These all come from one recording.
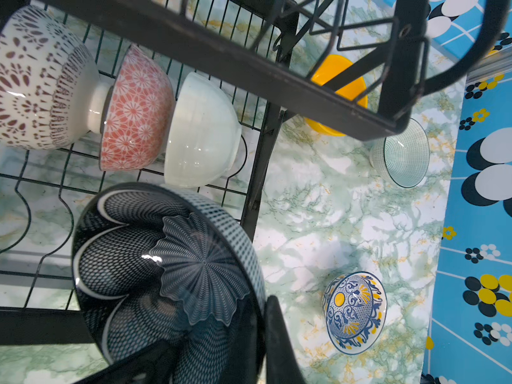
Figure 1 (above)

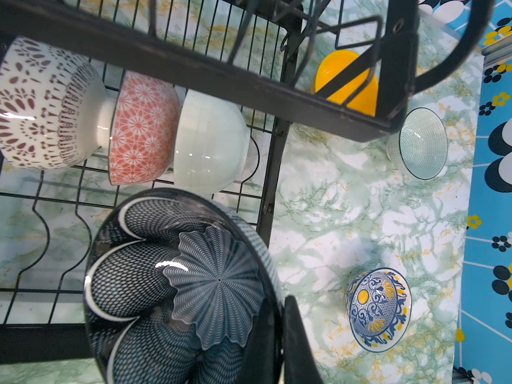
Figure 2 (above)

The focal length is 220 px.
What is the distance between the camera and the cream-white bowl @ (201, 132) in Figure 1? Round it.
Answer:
The depth at the cream-white bowl @ (201, 132) in Figure 1 is 19 centimeters.
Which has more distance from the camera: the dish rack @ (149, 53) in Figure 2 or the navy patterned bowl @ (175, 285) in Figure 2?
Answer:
Looking at the navy patterned bowl @ (175, 285) in Figure 2 and the dish rack @ (149, 53) in Figure 2, the one further back is the navy patterned bowl.
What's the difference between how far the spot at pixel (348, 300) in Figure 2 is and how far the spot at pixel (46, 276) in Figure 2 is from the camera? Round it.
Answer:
The spot at pixel (348, 300) in Figure 2 sits deeper in the scene than the spot at pixel (46, 276) in Figure 2, by 7 centimeters.
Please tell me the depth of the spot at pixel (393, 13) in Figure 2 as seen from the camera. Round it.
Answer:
The estimated depth of the spot at pixel (393, 13) in Figure 2 from the camera is 10 centimeters.
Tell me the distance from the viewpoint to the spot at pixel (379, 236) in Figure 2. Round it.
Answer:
Looking through the camera, the spot at pixel (379, 236) in Figure 2 is about 40 centimeters away.
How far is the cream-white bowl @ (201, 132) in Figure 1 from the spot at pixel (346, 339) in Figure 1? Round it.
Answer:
The vector from the cream-white bowl @ (201, 132) in Figure 1 to the spot at pixel (346, 339) in Figure 1 has a length of 38 centimeters.
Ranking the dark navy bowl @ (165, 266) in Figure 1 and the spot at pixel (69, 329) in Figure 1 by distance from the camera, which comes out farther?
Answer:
Checking the dark navy bowl @ (165, 266) in Figure 1 against the spot at pixel (69, 329) in Figure 1, the farther from the camera turns out to be the spot at pixel (69, 329) in Figure 1.
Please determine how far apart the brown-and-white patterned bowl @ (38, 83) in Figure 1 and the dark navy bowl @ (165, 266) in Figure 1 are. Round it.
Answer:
Straight-line distance, the brown-and-white patterned bowl @ (38, 83) in Figure 1 to the dark navy bowl @ (165, 266) in Figure 1: 16 centimeters.
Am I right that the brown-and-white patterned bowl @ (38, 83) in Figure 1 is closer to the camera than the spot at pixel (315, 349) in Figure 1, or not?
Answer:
yep
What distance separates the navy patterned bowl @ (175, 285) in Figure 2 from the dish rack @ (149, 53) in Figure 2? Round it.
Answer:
As the crow flies, the navy patterned bowl @ (175, 285) in Figure 2 to the dish rack @ (149, 53) in Figure 2 is 13 centimeters.
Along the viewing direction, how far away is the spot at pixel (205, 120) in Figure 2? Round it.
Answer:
The spot at pixel (205, 120) in Figure 2 is at a depth of 20 centimeters.
